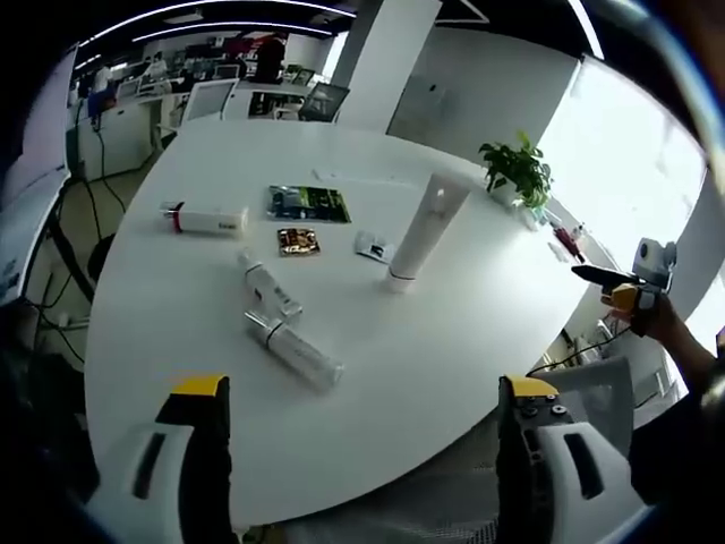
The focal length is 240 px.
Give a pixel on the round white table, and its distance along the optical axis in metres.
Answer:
(452, 340), 0.328 metres

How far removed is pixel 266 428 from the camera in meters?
0.180

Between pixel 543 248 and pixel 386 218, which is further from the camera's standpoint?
pixel 543 248

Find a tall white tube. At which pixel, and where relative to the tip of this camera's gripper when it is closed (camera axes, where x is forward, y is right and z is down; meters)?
(420,234), offset (0.159, 0.068, -0.097)

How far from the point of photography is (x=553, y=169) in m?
1.694

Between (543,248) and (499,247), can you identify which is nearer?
(499,247)

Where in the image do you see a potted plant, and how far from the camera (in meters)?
(518, 177), 0.815 meters

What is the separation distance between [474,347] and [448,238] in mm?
278

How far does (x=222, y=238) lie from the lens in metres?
0.320

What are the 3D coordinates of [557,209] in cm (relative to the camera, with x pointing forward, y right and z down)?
(171.4, 185.6, -61.4)

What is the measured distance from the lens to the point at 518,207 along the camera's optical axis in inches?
37.35

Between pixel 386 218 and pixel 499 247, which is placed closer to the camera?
pixel 386 218

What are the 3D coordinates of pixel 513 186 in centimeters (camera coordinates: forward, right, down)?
(85.8, 64.4, -37.7)

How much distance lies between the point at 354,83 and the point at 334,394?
2970 mm

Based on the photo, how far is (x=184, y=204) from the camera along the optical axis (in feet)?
0.943

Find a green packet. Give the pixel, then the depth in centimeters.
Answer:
(307, 204), 43.8 centimeters

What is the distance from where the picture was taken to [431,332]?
12.83 inches

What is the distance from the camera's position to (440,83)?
2455 millimetres

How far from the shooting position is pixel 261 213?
0.386 metres

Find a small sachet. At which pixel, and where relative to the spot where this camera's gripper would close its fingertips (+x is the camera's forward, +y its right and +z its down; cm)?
[373, 246], offset (28.9, 1.3, -9.5)

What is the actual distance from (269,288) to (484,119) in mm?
3030

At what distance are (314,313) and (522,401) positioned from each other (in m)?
0.255

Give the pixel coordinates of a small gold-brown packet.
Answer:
(299, 239)
